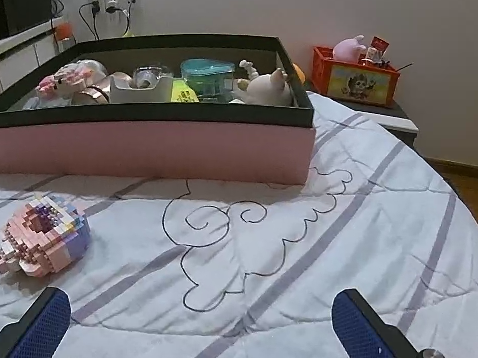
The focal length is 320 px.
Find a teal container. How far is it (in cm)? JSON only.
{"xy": [209, 78], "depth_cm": 30.3}
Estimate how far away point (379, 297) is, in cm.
14.3
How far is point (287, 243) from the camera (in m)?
0.176
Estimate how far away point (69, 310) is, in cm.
10.6
